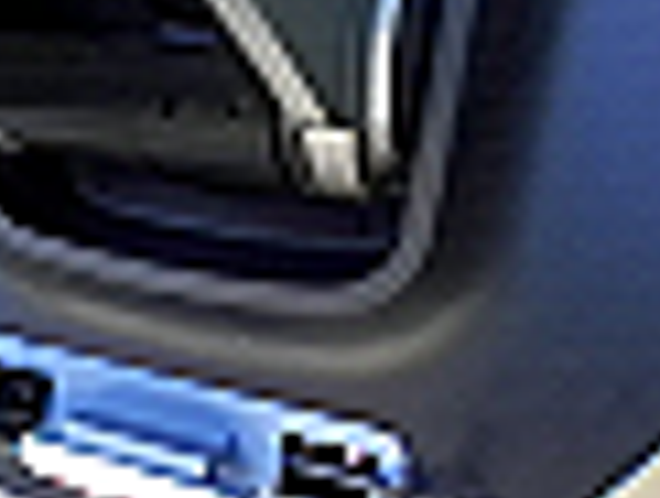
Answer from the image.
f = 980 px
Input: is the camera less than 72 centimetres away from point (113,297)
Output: yes
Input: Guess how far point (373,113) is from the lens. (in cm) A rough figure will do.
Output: The depth is 34 centimetres.
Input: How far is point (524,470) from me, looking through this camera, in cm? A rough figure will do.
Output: It's about 39 centimetres away.
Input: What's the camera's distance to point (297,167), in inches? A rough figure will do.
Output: 14 inches, roughly.
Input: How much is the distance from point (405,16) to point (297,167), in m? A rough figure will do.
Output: The distance is about 0.06 metres.
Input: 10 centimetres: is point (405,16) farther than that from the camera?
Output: yes
